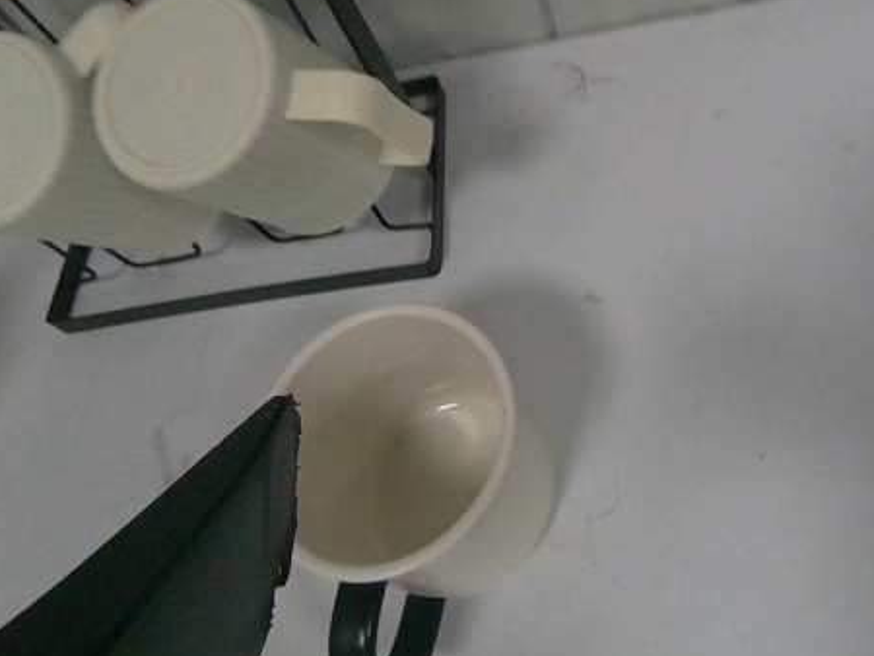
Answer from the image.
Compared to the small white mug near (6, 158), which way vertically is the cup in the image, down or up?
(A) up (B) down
B
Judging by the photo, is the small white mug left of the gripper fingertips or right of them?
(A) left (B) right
A
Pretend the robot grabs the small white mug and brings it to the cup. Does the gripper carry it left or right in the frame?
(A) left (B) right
B
